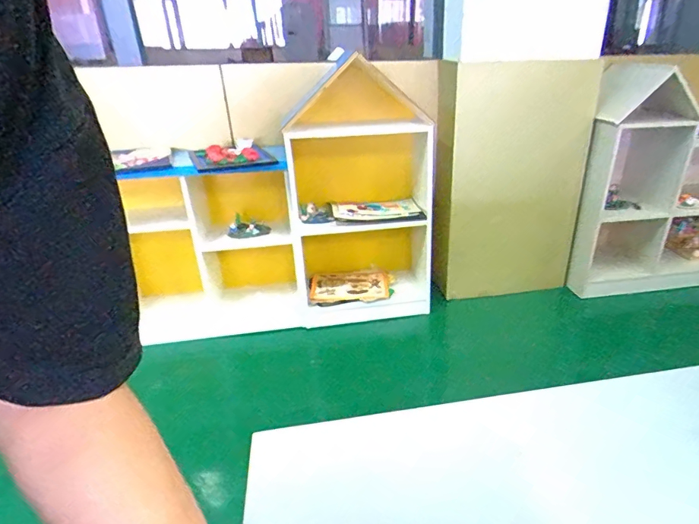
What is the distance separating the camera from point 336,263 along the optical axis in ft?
8.301

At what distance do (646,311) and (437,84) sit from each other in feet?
4.937

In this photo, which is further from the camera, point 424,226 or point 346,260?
point 346,260

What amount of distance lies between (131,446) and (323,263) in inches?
89.80

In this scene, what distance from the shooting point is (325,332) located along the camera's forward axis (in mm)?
2123

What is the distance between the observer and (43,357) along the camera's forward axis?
0.304 metres

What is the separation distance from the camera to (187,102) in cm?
215.5

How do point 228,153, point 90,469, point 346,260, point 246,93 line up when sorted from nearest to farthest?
1. point 90,469
2. point 228,153
3. point 246,93
4. point 346,260

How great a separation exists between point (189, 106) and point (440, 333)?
1.603 metres

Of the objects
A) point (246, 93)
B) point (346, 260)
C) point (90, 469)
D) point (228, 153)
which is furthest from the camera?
point (346, 260)

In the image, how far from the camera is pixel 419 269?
2.278 meters

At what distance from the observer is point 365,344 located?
205.9 centimetres

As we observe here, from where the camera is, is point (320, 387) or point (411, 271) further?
point (411, 271)

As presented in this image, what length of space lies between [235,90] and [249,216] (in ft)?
1.916

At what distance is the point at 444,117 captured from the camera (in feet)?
6.726

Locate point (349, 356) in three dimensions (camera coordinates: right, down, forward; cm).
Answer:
(0.5, 43.0, 202.2)

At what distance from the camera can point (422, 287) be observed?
228.0 centimetres

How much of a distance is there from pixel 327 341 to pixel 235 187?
0.856 metres

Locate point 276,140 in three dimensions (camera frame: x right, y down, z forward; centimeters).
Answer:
(-34.2, -57.4, 214.0)

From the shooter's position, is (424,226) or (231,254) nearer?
(424,226)

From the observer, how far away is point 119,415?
11.92 inches

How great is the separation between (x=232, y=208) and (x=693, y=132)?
7.540 feet

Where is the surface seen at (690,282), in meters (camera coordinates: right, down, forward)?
(1.832, 0.112, 2.232)
